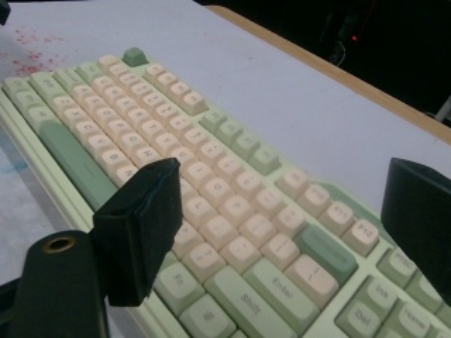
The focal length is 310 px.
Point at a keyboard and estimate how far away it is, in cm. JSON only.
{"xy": [285, 266], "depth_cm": 17.2}
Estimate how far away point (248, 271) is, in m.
0.164
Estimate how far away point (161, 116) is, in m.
0.241
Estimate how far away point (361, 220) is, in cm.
19.3
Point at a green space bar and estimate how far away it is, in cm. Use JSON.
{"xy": [95, 186], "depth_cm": 18.4}
